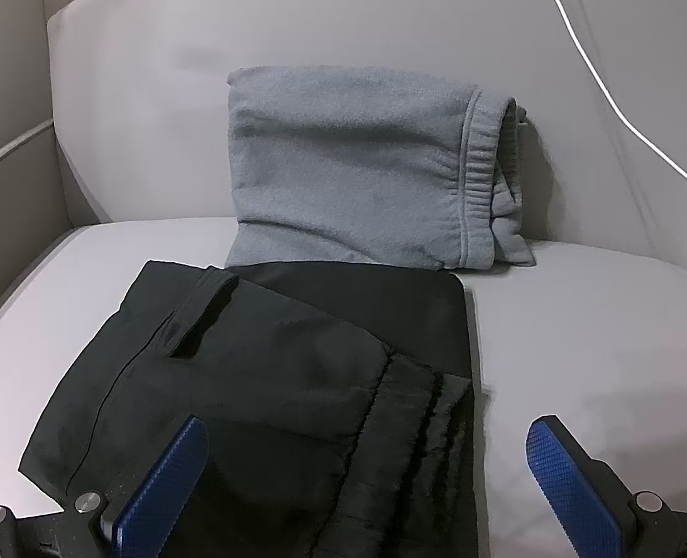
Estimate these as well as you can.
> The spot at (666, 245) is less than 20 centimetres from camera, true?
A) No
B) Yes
A
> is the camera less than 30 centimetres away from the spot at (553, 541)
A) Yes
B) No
A
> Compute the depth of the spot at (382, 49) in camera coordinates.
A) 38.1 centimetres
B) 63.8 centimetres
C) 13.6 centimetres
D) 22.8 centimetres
A
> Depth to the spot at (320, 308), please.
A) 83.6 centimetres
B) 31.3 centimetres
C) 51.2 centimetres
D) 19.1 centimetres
B
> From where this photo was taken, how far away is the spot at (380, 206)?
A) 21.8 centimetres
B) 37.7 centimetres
B
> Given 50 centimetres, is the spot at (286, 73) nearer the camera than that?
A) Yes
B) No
A
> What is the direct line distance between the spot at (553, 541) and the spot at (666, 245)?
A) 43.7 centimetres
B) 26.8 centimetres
A
